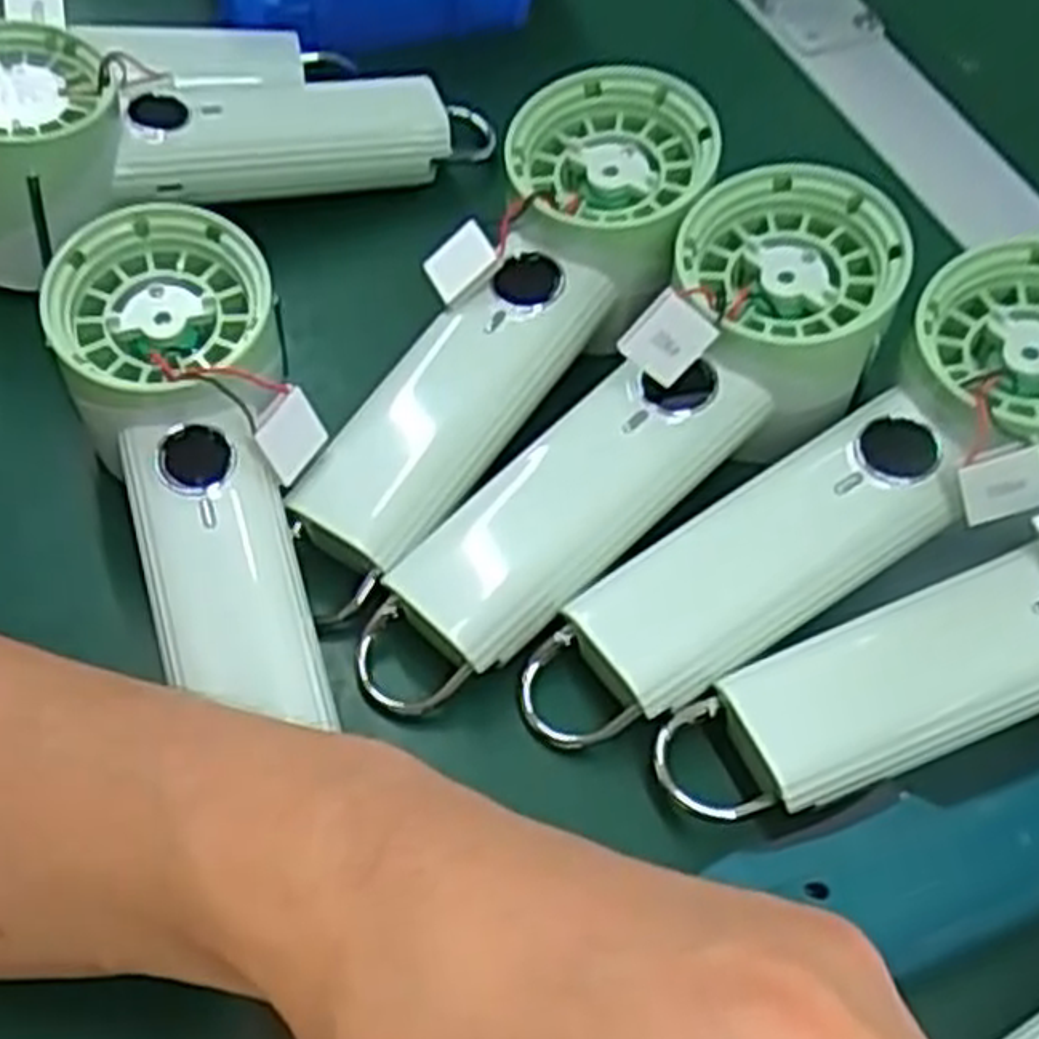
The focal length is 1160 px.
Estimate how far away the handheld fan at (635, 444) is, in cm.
32.4
